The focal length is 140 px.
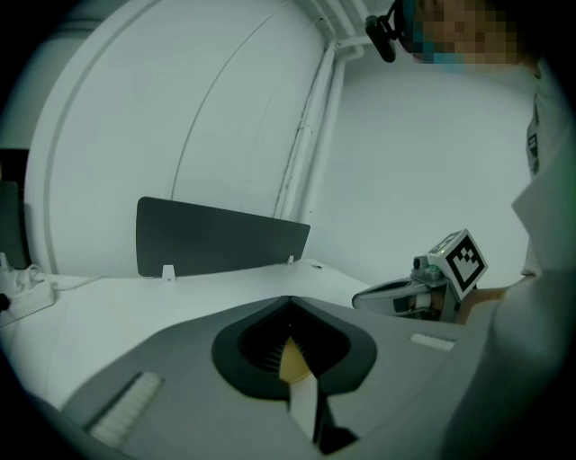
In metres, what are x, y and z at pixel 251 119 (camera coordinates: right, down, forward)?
(-0.166, -0.495, 0.503)

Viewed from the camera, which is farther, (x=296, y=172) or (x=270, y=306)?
(x=296, y=172)

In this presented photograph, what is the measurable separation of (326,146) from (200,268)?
100.7cm

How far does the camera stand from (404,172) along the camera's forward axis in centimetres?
68.8

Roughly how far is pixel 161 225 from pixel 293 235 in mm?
590

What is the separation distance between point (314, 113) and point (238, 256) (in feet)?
2.91

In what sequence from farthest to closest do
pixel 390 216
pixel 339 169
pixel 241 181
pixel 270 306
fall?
pixel 339 169, pixel 390 216, pixel 241 181, pixel 270 306

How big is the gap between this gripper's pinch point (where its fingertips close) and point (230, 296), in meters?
0.37

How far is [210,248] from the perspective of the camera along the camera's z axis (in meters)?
0.43

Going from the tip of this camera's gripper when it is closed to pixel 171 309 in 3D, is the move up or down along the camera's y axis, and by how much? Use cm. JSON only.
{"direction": "down", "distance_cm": 14.8}

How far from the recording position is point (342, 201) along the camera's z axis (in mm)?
919

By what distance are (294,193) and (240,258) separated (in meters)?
0.42

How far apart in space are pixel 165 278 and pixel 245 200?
0.45m

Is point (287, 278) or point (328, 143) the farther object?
point (328, 143)

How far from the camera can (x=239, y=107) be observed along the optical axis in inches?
17.47

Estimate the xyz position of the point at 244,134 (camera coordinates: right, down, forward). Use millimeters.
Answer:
(-192, -417, 507)

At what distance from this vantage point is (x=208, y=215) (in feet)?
1.27

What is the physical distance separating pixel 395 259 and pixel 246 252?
2.836 ft

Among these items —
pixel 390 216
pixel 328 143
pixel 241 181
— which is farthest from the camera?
pixel 328 143

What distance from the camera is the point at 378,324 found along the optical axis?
4.9cm

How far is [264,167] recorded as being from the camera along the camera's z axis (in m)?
0.64

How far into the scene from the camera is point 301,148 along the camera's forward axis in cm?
66.6

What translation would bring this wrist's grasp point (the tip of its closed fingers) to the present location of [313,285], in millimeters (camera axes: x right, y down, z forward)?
(113, 215, 508)

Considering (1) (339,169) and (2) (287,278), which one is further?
(1) (339,169)

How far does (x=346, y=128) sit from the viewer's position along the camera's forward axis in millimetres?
896

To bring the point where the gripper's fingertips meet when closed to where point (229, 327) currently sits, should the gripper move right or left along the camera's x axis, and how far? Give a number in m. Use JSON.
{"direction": "left", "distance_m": 0.035}

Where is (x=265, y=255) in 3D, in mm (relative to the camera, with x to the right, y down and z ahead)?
(-111, 125, 632)
